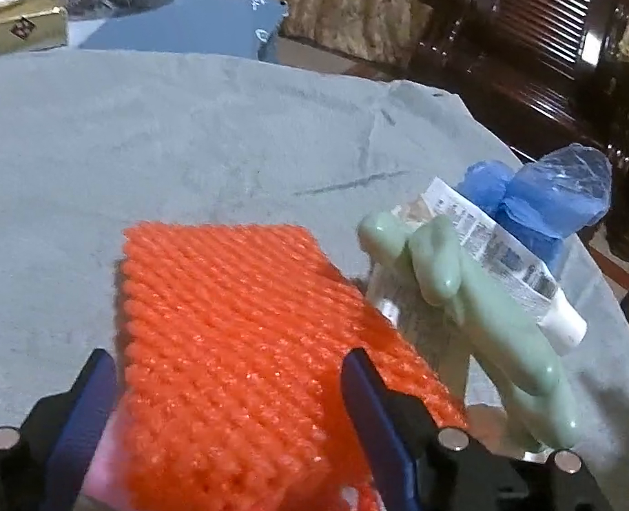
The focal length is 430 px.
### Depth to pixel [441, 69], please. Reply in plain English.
It's roughly 44.6 in from the lens.

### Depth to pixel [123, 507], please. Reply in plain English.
It's roughly 4.6 in from the lens.

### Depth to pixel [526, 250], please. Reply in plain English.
It's roughly 9.6 in from the lens.

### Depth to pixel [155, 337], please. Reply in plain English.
It's roughly 5.3 in from the lens.

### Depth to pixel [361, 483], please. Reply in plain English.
It's roughly 4.5 in from the lens.

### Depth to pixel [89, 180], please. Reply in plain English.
It's roughly 9.6 in from the lens.

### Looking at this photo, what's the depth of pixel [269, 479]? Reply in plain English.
Pixel [269, 479] sits about 4.2 in away.

